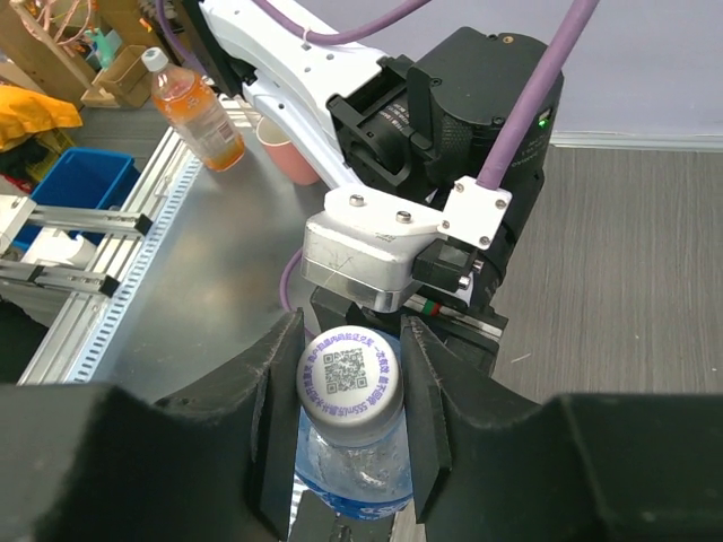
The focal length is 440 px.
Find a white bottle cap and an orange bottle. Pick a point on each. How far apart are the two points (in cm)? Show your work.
White bottle cap: at (347, 375), depth ≈ 11.9 cm
Orange bottle: at (184, 98), depth ≈ 63.9 cm
Gap across the image ≈ 37.7 cm
Depth gap = 63.9 - 11.9 = 52.0 cm
Straight-line distance = √(gap across the image² + depth gap²) = √(37.7² + 52.0²) = 64.2 cm
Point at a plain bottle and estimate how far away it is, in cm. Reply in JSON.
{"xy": [345, 352], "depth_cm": 12.2}
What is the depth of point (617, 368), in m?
0.468
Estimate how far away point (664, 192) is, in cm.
55.0
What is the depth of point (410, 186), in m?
0.271
